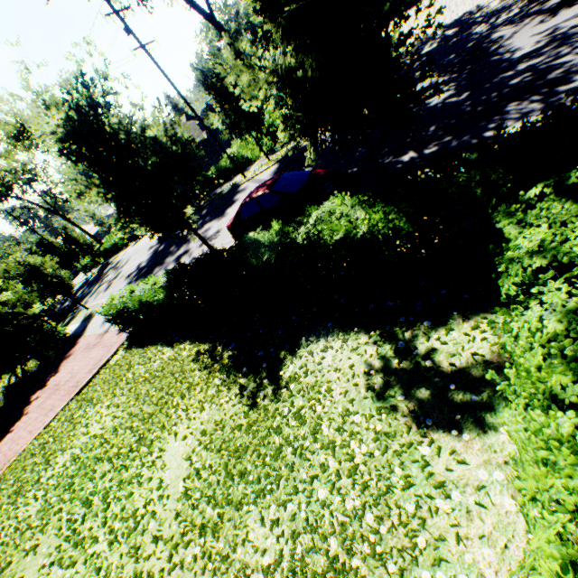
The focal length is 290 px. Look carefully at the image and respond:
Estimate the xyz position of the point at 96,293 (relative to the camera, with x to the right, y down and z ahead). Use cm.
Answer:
(-1919, 40, 2877)

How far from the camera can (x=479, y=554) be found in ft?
7.88

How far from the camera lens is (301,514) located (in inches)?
132

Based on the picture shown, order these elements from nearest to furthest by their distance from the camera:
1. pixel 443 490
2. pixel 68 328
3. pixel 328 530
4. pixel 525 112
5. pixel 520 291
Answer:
pixel 520 291
pixel 443 490
pixel 328 530
pixel 525 112
pixel 68 328

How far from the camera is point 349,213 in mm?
5043

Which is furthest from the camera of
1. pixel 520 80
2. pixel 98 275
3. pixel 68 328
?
pixel 98 275

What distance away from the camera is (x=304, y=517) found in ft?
10.8

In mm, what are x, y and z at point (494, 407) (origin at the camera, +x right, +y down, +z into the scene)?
(2230, 1289, 3137)

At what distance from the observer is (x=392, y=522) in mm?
2836

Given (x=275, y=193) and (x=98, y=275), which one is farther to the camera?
(x=98, y=275)

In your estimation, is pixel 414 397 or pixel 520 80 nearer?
pixel 414 397

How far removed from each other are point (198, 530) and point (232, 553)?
778 millimetres

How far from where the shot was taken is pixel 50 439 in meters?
9.19

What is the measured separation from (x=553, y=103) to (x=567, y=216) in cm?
601

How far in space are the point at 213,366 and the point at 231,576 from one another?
4.13 metres

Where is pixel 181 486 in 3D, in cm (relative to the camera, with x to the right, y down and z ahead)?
(-176, 321, 471)

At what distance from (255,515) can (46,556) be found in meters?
4.55

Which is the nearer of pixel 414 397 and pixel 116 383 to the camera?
pixel 414 397

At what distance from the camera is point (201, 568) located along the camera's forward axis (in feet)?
11.6

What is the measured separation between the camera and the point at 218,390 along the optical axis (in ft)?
19.9

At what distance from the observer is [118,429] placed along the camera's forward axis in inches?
285

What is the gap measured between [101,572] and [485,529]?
5.36 m

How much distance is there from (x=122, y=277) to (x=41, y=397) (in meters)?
13.5
